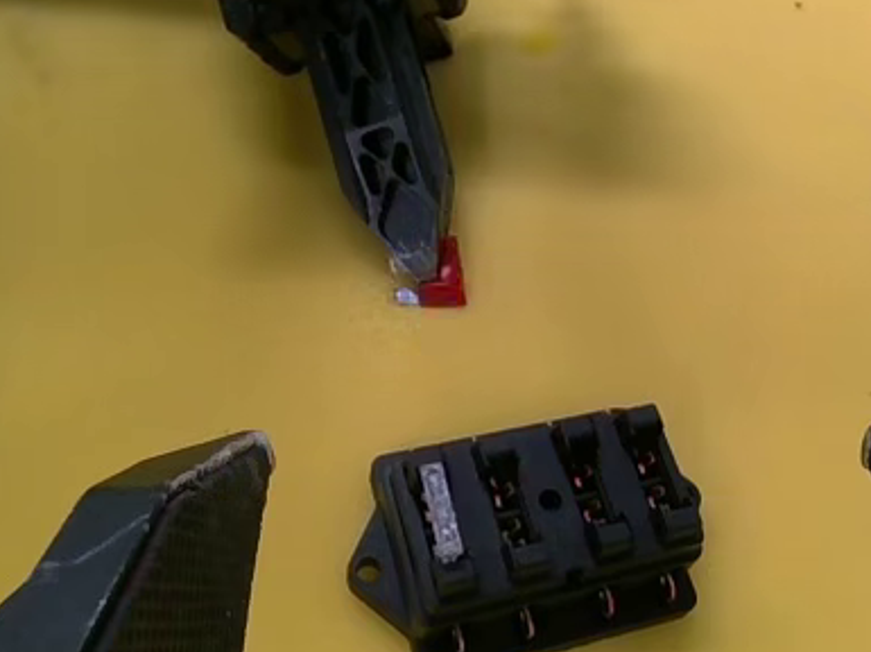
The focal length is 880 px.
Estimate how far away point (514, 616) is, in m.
0.18
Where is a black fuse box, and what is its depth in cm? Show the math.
Pixel: (550, 537)
Edges: (348, 581), (699, 510)
Apparent span = √((699 - 348)² + (581 - 510)²) = 358 px
True span ≈ 7.6 cm
Distance from the camera = focal length × true span / apparent span = 880 × 7.6 / 358 = 18.7 cm
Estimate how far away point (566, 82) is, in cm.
27.4
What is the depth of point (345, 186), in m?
0.22
